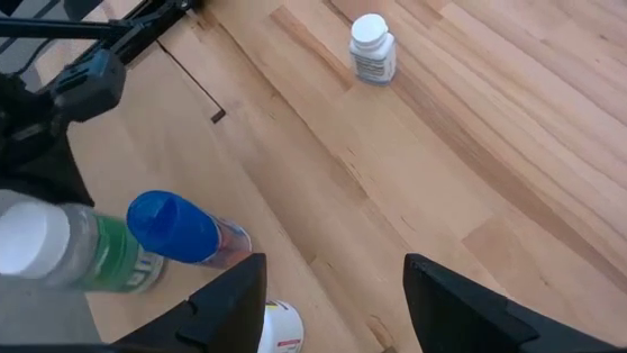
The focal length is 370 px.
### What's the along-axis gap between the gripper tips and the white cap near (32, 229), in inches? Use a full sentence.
In the gripper's forward direction, the gap from the tips to the white cap near (32, 229) measures 5in.

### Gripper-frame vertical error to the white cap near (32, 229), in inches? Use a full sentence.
The up/down move of the end effector in its own frame that lines it up with the white cap near (32, 229) is 2in down.

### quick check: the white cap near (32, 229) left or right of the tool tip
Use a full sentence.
Relative to the gripper, the white cap near (32, 229) is on the left.

